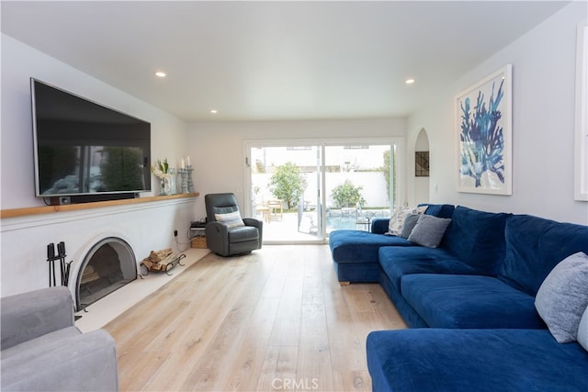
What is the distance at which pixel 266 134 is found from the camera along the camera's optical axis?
17.3 ft

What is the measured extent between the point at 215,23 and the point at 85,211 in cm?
210

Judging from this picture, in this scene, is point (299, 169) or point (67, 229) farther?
point (299, 169)

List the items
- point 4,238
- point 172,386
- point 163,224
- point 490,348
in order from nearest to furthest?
point 490,348 < point 172,386 < point 4,238 < point 163,224

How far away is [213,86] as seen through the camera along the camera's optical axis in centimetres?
331

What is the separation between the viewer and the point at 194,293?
305 cm

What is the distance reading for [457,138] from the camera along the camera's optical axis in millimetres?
3248

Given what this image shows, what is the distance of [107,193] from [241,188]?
2.63 m

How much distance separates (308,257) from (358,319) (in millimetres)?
2056

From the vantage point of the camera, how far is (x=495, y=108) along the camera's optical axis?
8.45ft

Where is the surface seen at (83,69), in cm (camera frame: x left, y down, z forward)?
(208, -125, 274)

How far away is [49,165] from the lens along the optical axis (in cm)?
223

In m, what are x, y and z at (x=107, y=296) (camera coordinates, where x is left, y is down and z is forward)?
(1.93, 1.05, 2.89)

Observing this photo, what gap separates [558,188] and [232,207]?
4221mm

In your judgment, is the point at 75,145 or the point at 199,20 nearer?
the point at 199,20

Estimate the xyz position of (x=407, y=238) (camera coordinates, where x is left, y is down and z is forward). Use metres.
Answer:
(-1.40, 0.52, 3.43)

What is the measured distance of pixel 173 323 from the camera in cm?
239

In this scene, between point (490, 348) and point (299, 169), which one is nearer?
point (490, 348)

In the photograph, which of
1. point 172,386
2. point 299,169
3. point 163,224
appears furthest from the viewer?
point 299,169

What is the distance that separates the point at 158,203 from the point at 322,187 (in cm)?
282

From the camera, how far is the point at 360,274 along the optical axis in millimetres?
3213

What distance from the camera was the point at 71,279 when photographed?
2.48 metres

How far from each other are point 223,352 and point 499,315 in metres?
1.76
